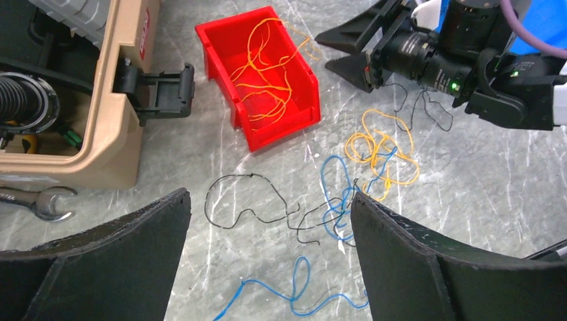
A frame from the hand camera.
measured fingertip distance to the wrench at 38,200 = 36.2 centimetres
